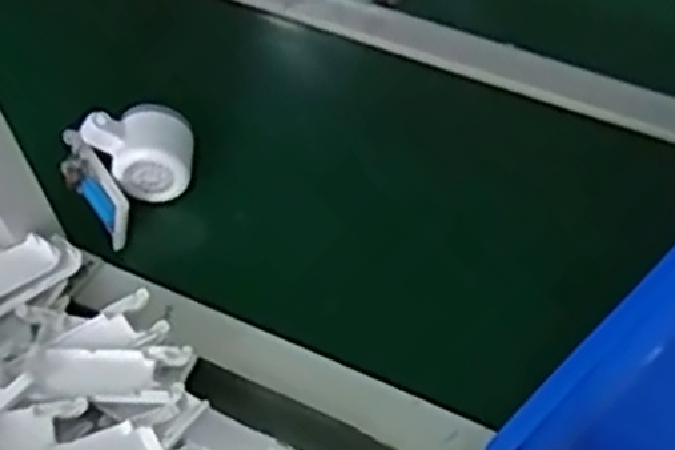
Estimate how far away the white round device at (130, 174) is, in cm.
77.7
